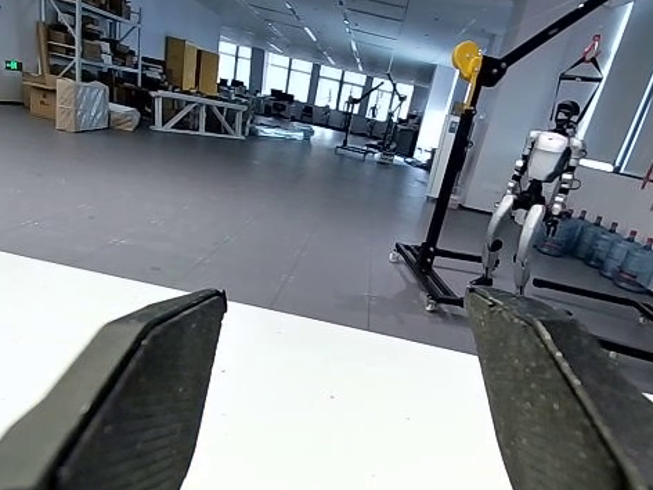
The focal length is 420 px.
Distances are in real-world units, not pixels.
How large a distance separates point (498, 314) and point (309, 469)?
0.790 ft

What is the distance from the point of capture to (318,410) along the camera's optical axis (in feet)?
1.088

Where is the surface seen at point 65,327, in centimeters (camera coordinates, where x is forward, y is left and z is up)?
(37.6, 23.1, -7.4)

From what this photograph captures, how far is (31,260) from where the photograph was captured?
483mm

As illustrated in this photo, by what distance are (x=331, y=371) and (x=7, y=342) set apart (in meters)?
0.268

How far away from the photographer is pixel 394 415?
341 mm

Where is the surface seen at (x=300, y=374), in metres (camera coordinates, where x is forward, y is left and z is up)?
(0.372, 0.023, -0.117)

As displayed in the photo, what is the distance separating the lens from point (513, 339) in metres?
0.075

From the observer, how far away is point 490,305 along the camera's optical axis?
0.086m

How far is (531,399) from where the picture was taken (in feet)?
0.224

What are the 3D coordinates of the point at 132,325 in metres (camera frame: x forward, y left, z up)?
(0.071, 0.033, -0.014)

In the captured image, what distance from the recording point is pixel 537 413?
0.218 ft

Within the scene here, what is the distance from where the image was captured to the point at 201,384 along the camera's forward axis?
0.291ft

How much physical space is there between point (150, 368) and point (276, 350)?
13.55 inches

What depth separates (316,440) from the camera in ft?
0.984

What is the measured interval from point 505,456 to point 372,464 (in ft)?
0.784
